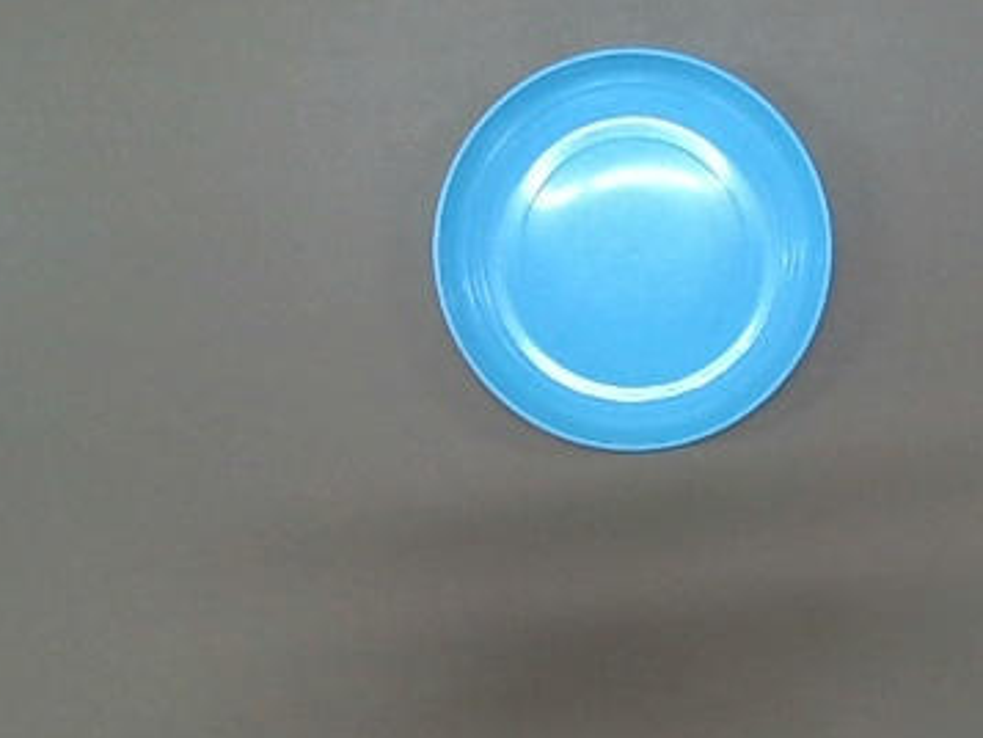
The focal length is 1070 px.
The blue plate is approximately 19.6 centimeters in width.
